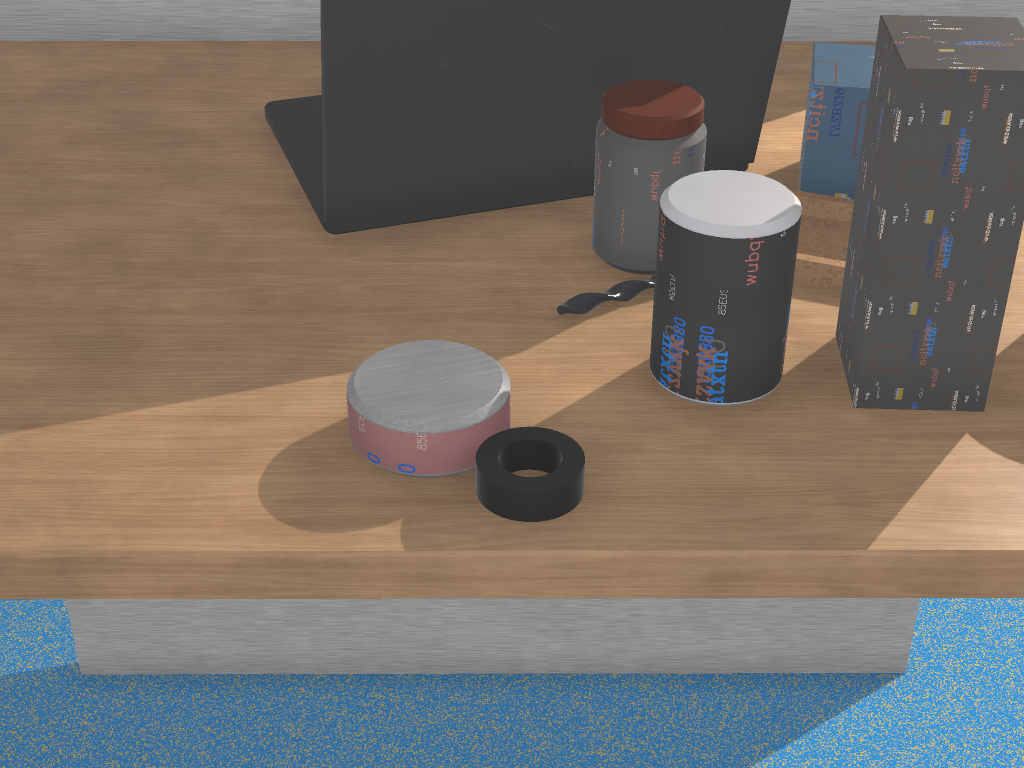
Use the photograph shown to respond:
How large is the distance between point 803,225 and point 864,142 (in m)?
0.187

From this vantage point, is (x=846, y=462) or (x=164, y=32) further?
(x=164, y=32)

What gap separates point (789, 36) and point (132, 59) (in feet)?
1.814

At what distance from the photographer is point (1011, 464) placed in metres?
0.789

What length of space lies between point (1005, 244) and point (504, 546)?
29.6 cm

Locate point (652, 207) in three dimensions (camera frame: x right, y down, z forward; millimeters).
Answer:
(85, -107, 924)

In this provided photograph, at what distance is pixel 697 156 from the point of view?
3.020 feet

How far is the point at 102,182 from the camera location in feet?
3.493

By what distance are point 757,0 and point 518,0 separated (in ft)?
0.540

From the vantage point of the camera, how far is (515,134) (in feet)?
3.244

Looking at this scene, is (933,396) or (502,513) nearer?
(502,513)

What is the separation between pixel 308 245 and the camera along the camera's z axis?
0.987 m

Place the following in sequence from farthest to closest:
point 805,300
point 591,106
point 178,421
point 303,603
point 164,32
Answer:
point 303,603 > point 164,32 > point 591,106 > point 805,300 > point 178,421

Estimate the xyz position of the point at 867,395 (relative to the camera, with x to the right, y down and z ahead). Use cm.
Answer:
(19.2, 0.6, 82.6)

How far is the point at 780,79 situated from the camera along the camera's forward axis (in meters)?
1.227

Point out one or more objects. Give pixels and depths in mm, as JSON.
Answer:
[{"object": "box", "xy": [934, 213], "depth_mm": 766}, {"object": "jar", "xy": [641, 165], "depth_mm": 910}]

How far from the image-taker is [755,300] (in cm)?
79.4

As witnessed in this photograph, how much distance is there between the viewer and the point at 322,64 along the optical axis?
910 millimetres
